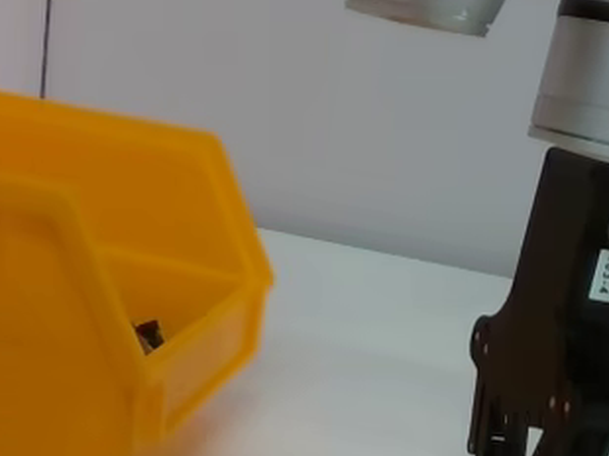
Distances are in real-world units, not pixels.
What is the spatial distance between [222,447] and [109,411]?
9.1 centimetres

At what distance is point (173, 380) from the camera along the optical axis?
43.5 centimetres

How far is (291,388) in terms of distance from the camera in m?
0.569

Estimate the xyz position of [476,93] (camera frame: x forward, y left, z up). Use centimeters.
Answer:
(81.2, -11.7, 9.2)

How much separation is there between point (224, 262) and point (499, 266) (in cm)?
34.8

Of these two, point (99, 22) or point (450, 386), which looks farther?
point (99, 22)

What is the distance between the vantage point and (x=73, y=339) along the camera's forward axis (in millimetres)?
414

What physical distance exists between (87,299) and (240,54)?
0.471 m

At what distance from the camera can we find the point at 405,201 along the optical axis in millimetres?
838

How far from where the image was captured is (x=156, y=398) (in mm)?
421

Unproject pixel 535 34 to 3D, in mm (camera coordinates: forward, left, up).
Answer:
(796, -154, 129)

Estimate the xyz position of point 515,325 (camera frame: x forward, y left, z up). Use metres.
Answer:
(0.409, -0.073, -0.034)

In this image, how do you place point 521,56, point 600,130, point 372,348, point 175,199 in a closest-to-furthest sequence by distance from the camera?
point 600,130 → point 175,199 → point 372,348 → point 521,56

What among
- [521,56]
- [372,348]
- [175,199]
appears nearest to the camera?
[175,199]

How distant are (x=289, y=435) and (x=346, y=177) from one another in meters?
0.354

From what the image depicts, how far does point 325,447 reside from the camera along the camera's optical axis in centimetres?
51.1

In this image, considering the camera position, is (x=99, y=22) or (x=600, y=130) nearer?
(x=600, y=130)

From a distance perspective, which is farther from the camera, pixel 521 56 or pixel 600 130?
pixel 521 56

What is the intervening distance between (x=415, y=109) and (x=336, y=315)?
0.205 m

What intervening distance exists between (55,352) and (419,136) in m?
0.454

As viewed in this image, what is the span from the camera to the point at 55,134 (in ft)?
1.744

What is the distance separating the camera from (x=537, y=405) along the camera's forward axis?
39.7 centimetres

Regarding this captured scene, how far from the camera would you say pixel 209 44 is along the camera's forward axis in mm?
859
